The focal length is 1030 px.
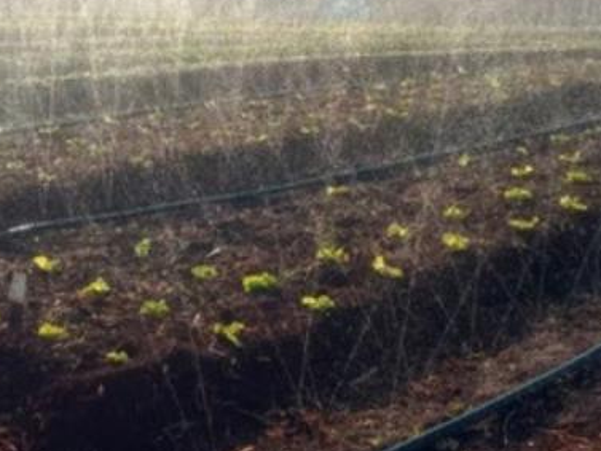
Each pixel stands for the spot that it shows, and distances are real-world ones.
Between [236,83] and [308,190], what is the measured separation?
16.2 ft

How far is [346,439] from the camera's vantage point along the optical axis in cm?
444

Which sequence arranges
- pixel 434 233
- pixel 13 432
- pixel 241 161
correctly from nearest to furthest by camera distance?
pixel 13 432
pixel 434 233
pixel 241 161

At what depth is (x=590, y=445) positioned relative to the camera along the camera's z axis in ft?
13.8

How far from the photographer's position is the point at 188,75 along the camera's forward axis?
12553mm

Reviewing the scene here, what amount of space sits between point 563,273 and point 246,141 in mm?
3464

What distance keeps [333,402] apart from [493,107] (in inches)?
260

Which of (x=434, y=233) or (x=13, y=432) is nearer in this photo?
(x=13, y=432)

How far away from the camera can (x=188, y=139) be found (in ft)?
29.6

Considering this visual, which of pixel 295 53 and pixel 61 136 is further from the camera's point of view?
pixel 295 53

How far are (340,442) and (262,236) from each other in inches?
95.1

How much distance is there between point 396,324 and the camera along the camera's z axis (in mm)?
5487

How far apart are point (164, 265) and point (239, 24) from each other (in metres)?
15.5

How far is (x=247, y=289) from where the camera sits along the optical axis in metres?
5.58

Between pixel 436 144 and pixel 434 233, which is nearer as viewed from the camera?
pixel 434 233

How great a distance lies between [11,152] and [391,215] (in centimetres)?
342

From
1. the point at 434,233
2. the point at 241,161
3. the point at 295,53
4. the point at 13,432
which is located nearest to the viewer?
the point at 13,432

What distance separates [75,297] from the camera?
550cm

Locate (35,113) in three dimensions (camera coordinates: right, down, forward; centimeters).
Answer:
(-275, -116, 1056)

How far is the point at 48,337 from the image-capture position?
16.3ft

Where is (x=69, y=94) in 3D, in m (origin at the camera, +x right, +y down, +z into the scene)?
(-2.59, -1.46, 11.41)

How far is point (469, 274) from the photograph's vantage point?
6035mm

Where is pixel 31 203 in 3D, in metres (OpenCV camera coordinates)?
(-1.97, -0.16, 7.41)
